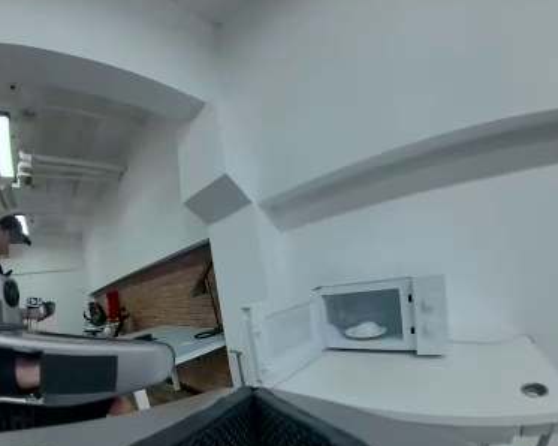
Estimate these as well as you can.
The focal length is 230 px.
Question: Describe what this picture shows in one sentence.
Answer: A white microwave with its door open and a white dish inside sits on a white counter in a white-walled room, with part of a grey device at the left and a desk by a brick wall in the background.

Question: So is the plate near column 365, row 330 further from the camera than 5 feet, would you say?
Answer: No

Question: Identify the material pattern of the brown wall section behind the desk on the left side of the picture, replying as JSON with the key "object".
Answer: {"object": "brick wall"}

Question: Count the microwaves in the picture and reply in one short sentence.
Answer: There is one microwave.

